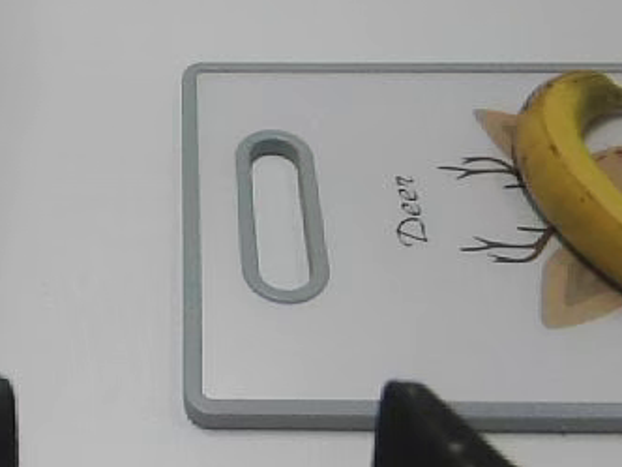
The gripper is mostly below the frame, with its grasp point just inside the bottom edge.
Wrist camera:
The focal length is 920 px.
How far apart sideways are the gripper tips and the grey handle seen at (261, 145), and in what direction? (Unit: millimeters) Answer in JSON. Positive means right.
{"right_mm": 41}
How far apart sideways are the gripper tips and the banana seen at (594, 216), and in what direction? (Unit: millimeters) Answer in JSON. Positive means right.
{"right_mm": 187}
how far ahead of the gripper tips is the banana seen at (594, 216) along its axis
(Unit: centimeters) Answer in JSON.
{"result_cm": 29.5}
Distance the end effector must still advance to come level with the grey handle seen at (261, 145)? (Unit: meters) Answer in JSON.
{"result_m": 0.372}
